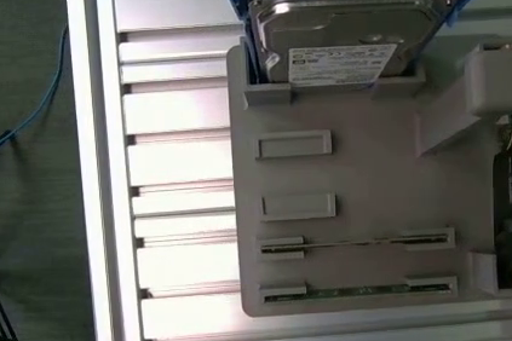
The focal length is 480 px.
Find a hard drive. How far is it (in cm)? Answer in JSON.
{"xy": [349, 21], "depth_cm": 23.5}
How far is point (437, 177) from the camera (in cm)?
36.4
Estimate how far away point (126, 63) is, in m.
0.365
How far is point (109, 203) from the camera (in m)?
0.370
